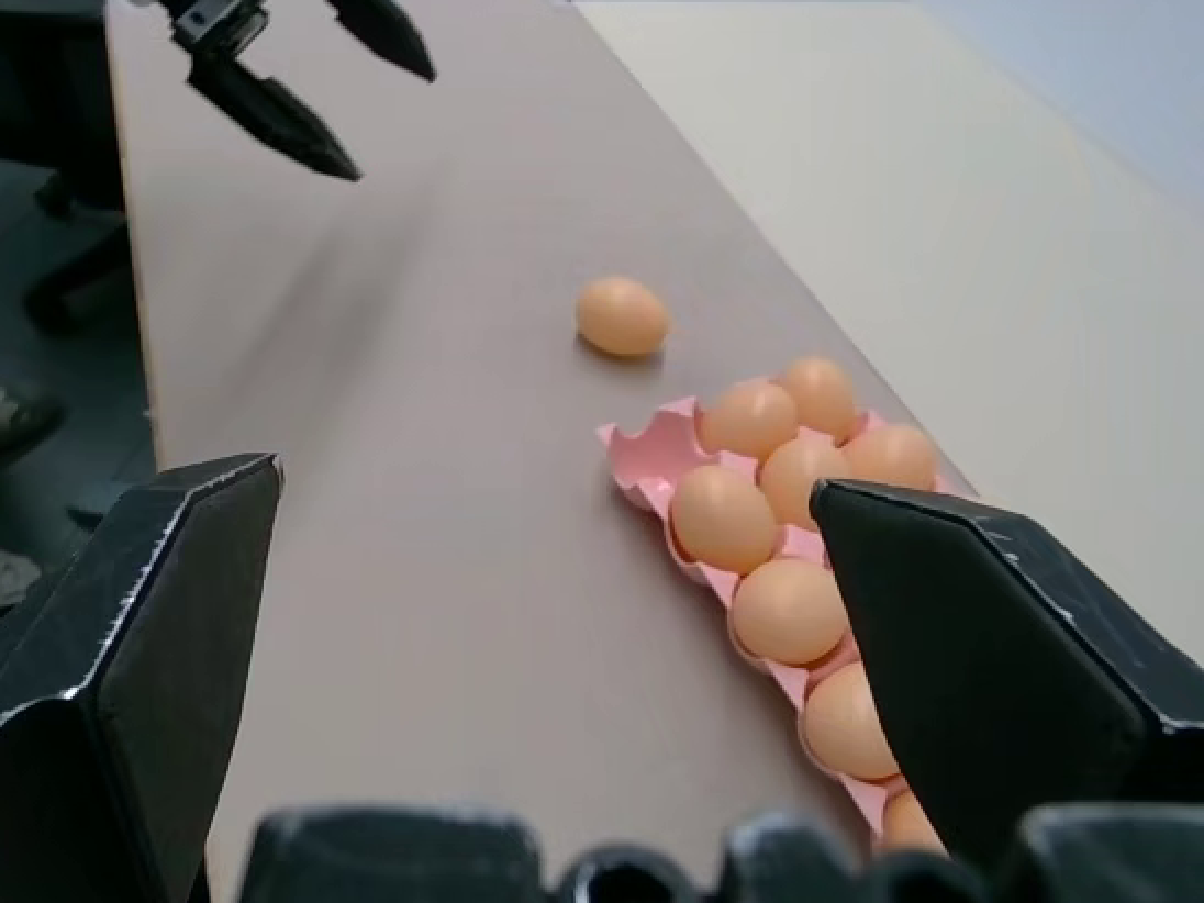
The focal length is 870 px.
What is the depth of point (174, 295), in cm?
44.4
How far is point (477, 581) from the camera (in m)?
0.36
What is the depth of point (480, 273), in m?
0.49
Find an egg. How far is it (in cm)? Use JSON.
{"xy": [723, 521], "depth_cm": 34.5}
